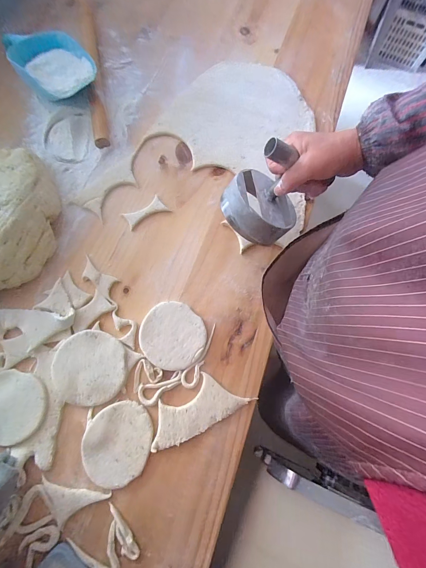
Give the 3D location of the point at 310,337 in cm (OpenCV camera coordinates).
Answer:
(9.8, 5.4, 28.1)

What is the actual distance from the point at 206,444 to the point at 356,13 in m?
1.045

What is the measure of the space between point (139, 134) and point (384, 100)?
1.445 feet

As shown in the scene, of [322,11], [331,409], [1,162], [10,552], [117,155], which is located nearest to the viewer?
[331,409]

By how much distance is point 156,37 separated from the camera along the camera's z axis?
26.08 inches

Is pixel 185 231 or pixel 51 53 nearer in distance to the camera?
pixel 185 231

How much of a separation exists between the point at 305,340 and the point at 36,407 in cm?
40.6

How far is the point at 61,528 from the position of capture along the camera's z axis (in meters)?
0.390

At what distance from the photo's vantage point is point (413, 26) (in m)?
1.706

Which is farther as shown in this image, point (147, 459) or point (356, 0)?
point (356, 0)

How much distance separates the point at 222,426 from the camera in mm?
433

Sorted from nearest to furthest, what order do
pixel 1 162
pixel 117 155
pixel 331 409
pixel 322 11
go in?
pixel 331 409
pixel 1 162
pixel 117 155
pixel 322 11

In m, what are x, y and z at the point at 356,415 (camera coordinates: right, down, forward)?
(0.094, 0.086, 0.184)

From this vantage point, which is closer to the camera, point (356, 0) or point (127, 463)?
point (127, 463)

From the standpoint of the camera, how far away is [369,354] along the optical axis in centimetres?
19.6

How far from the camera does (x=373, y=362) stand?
7.57 inches

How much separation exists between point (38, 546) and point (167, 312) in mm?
361

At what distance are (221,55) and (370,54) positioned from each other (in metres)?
1.820

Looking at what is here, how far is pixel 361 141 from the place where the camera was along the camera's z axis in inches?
13.02

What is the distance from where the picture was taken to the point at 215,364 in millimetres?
460

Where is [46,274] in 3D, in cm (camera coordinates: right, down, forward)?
(-29.2, -1.8, 49.1)

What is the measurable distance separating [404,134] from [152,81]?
0.540 m

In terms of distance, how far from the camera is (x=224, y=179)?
558 mm
